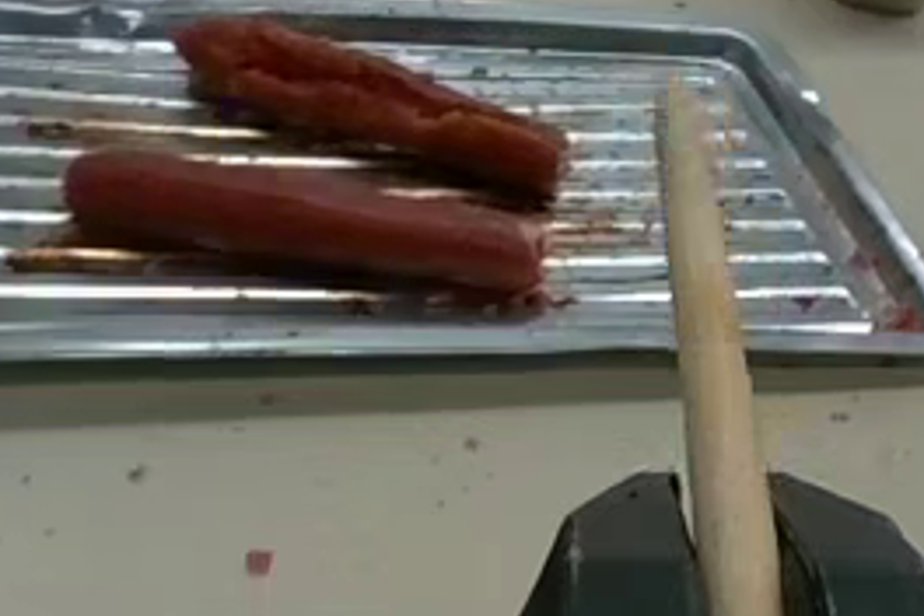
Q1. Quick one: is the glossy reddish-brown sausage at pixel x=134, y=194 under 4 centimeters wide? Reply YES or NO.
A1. YES

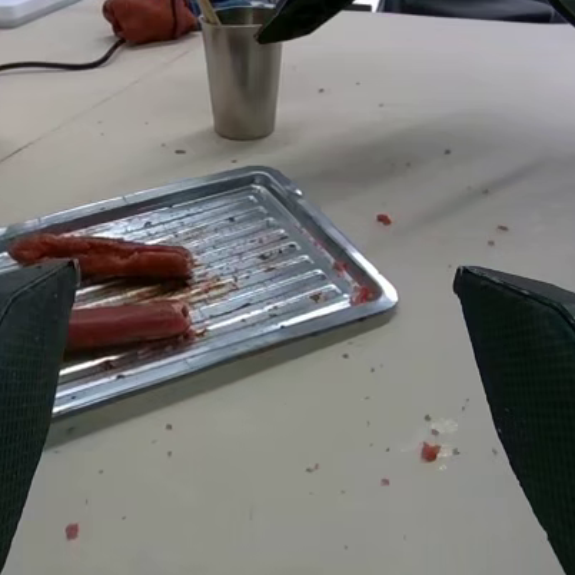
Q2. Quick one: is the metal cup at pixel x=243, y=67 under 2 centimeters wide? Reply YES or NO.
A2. NO

